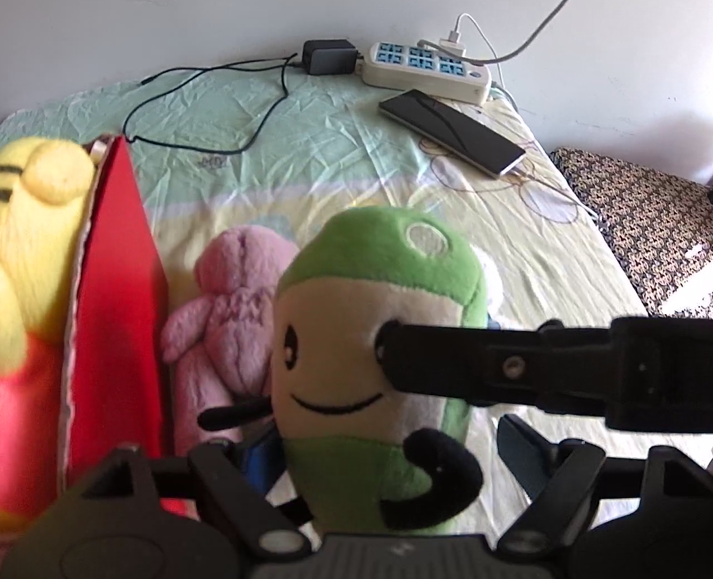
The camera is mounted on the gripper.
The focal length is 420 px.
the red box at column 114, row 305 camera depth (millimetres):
159
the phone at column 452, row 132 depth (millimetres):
415
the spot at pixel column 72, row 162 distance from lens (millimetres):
134
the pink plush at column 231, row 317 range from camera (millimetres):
222
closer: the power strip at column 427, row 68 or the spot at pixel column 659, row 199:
power strip at column 427, row 68
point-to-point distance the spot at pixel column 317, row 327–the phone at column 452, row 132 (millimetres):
368
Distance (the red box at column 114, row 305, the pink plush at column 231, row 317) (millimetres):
74
